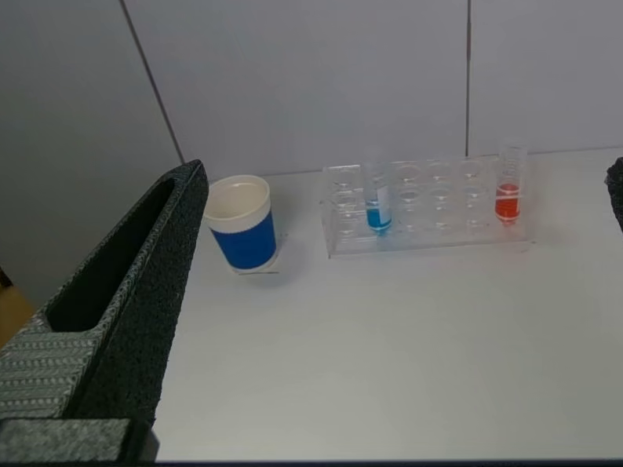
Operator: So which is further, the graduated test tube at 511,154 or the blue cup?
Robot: The graduated test tube
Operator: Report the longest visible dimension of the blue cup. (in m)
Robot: 0.109 m
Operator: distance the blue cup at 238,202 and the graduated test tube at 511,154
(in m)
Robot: 0.364 m
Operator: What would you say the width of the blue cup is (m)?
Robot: 0.065 m
